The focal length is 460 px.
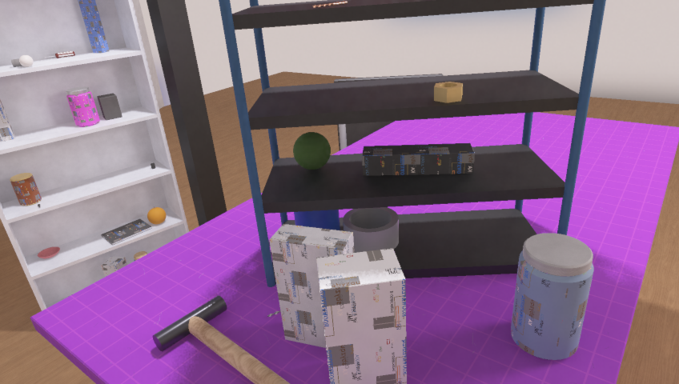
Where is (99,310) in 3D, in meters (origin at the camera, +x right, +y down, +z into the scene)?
(-0.393, 0.193, 0.752)

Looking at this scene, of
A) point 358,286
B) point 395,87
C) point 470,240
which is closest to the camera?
point 358,286

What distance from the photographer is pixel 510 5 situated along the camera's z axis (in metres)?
0.583

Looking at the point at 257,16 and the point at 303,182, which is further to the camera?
the point at 303,182

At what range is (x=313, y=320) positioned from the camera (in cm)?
62.4

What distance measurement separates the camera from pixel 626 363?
1.514 metres

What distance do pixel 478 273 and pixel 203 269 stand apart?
1.588 feet

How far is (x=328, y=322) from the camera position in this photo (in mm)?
508

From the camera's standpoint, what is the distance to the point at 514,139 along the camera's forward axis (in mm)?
1323

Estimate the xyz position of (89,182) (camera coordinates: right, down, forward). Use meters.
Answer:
(-1.042, -0.038, 1.912)

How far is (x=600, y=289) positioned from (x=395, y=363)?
0.381 meters

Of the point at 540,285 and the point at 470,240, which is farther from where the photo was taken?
the point at 470,240

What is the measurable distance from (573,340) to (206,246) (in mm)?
652

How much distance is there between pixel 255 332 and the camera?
67.9 centimetres

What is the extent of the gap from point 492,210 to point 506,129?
57.4 centimetres

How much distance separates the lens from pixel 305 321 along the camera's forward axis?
2.066ft

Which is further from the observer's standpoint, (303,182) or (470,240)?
(470,240)

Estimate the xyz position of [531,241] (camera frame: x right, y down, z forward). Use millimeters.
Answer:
(243, 62, 581)

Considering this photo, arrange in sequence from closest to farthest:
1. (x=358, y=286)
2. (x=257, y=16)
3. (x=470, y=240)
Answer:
(x=358, y=286) → (x=257, y=16) → (x=470, y=240)

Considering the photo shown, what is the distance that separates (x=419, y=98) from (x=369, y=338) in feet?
1.175

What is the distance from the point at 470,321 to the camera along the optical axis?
2.191ft

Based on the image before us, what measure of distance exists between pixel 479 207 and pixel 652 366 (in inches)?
41.01

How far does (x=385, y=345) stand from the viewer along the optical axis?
532mm
